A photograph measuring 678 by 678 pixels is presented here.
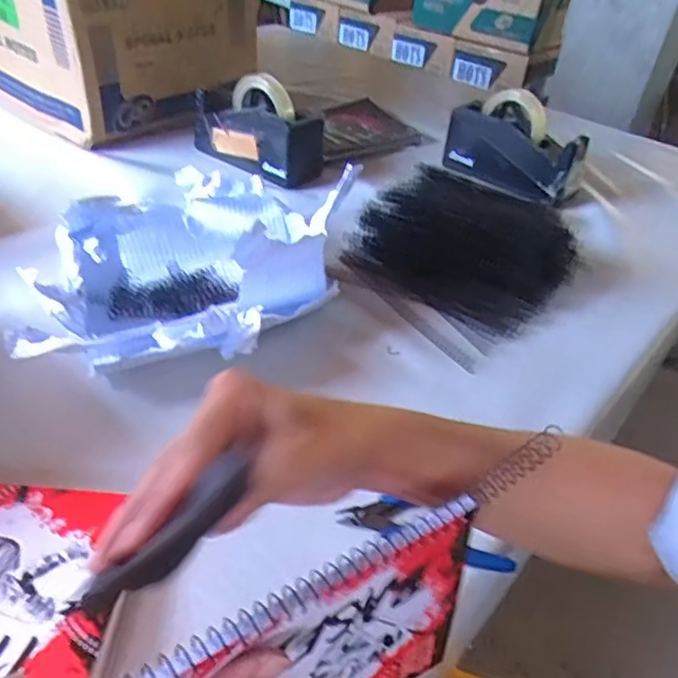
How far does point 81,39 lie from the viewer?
760mm

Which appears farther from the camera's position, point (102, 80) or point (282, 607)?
point (102, 80)

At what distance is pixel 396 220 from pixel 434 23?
140.2 centimetres

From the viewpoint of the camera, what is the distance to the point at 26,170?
813 mm

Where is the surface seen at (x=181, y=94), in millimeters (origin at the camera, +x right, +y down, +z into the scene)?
(-234, -364, 871)

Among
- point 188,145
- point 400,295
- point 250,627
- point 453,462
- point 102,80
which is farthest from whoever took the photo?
point 188,145

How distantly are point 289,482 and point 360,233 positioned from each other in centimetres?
48.7

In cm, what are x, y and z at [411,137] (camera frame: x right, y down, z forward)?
(11.6, -32.1, 93.2)

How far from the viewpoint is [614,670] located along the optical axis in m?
1.063

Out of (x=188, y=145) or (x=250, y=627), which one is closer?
(x=250, y=627)

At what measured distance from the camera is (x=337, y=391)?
0.539 meters

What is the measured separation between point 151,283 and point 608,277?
0.540 meters

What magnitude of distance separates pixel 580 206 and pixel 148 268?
0.582 metres

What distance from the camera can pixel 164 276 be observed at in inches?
24.07

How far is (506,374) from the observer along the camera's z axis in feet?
1.885

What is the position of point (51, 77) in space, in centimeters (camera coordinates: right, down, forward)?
(-40.5, -36.8, 82.3)

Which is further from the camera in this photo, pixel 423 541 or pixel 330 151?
pixel 330 151

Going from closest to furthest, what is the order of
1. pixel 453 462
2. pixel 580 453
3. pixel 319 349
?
pixel 453 462
pixel 580 453
pixel 319 349

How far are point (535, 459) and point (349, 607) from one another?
11.3 cm

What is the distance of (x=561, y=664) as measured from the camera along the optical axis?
1081 millimetres

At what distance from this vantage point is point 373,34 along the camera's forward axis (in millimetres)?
1908

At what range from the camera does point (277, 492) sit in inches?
9.43

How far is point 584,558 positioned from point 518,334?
0.302 metres
